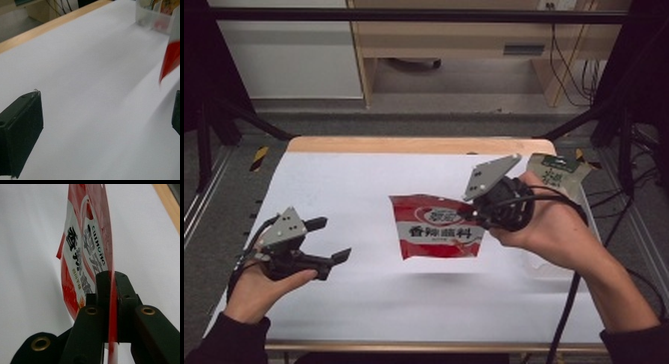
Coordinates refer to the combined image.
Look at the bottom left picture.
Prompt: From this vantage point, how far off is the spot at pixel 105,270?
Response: Approximately 0.112 m

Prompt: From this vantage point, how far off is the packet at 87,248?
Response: Approximately 0.151 m

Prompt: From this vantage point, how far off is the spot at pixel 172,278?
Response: Approximately 0.395 m

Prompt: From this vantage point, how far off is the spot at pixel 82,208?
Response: Approximately 0.144 m

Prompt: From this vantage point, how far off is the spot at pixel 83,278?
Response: Approximately 0.173 m

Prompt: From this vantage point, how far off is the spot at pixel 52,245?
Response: Approximately 0.356 m

